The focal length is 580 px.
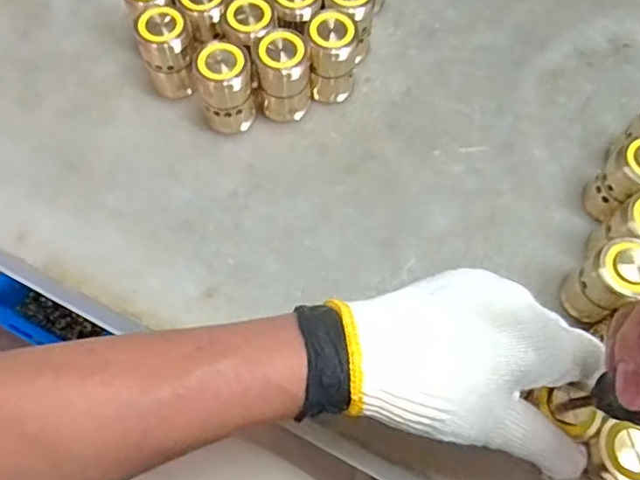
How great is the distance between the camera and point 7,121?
1.430 feet

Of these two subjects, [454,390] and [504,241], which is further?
[504,241]

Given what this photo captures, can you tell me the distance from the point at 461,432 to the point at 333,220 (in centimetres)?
17.9

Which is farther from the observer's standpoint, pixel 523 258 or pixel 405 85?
pixel 405 85

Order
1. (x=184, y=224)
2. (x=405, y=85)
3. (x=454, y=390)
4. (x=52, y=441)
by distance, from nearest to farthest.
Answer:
(x=52, y=441), (x=454, y=390), (x=184, y=224), (x=405, y=85)

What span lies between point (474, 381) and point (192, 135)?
0.915 ft

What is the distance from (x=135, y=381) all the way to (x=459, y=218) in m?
0.26

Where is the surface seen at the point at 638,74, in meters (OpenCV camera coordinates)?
(0.255, -0.132, 0.466)

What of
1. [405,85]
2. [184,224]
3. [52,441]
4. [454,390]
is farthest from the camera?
[405,85]

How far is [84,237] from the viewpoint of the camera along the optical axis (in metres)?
0.40

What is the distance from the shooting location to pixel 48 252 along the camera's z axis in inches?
15.96

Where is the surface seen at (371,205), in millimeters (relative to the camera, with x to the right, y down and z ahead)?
(37, -25, 421)

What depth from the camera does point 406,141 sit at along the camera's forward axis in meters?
0.44

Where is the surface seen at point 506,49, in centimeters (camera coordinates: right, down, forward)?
(15.2, -15.5, 47.5)

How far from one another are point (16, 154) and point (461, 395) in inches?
13.95

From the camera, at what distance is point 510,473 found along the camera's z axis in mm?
359

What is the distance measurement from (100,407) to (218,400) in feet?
0.17

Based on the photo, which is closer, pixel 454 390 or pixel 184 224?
pixel 454 390

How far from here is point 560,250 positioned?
0.41 metres

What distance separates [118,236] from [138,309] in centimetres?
5.4

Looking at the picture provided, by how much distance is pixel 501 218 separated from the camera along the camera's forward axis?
0.42 meters

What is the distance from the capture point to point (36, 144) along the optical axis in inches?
16.86

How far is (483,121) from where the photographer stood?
17.76 inches
